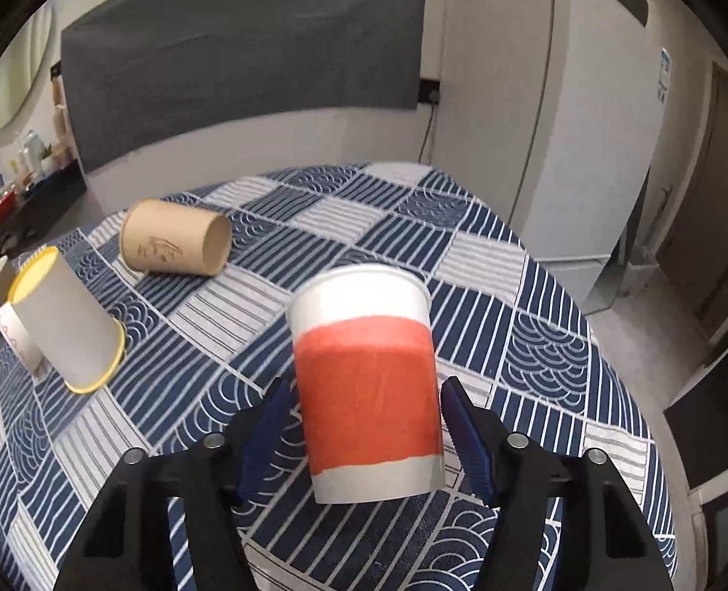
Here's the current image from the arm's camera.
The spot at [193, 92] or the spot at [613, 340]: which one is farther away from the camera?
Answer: the spot at [613, 340]
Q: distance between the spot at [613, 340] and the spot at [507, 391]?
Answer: roughly 65 inches
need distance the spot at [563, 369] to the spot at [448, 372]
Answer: roughly 4 inches
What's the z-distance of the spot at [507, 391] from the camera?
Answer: roughly 6 inches
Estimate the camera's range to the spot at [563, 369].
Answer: roughly 7 inches
